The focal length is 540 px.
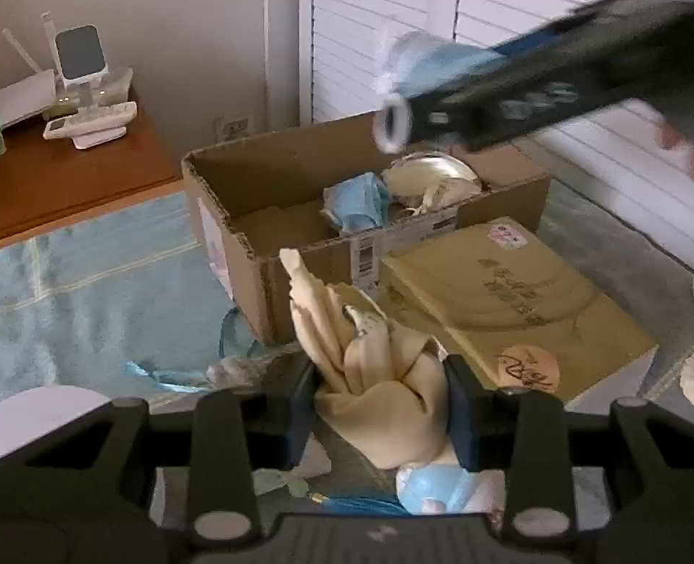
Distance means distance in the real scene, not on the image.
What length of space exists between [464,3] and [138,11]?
58.3 cm

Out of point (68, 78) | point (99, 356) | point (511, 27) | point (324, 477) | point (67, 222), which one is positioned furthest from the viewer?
point (68, 78)

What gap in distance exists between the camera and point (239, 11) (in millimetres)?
891

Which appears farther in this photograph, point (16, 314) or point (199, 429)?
point (16, 314)

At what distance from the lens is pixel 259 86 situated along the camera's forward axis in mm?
1006

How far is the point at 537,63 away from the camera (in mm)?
153

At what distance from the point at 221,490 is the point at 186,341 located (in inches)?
10.58

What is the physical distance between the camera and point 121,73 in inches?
30.01

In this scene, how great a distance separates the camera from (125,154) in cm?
62.6

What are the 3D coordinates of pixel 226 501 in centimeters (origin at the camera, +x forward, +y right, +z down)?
(6.9, -1.7, 3.0)

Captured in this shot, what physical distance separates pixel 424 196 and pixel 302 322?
0.832 ft

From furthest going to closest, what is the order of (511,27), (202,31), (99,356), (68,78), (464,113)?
1. (202,31)
2. (68,78)
3. (511,27)
4. (99,356)
5. (464,113)

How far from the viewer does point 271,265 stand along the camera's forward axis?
0.278 meters

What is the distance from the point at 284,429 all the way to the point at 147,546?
0.157ft

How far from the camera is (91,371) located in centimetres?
30.4

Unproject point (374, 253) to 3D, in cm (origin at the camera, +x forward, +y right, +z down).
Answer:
(30.8, 1.5, -1.6)

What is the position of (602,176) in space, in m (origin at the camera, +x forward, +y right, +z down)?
(0.449, 0.233, -0.094)

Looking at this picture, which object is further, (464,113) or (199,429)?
(464,113)

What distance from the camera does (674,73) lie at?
0.145 meters

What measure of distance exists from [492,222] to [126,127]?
1.844 ft

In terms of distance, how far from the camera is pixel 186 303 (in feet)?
1.149

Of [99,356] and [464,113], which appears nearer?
[464,113]

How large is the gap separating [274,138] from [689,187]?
33.2 centimetres
